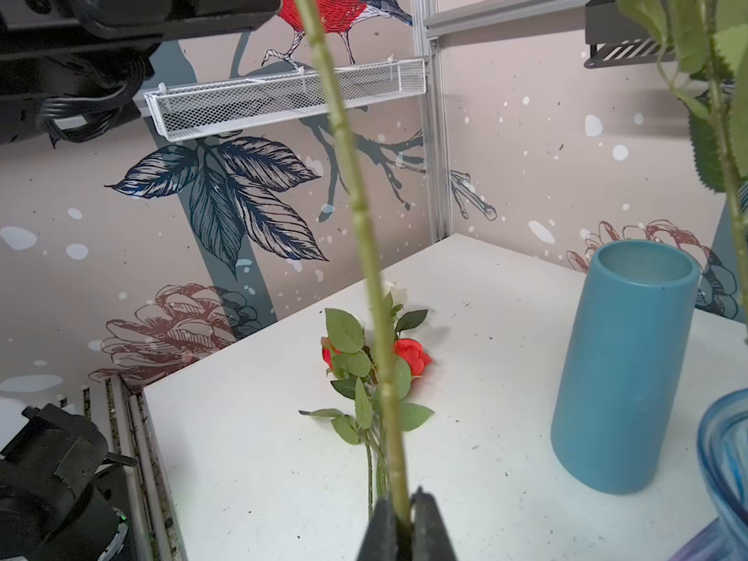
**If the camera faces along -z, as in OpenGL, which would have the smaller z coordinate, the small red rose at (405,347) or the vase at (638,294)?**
The small red rose

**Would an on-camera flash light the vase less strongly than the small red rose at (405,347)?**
No

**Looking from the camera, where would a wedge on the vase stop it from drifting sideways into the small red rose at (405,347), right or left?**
Left

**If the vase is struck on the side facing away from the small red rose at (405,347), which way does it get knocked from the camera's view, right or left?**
Left

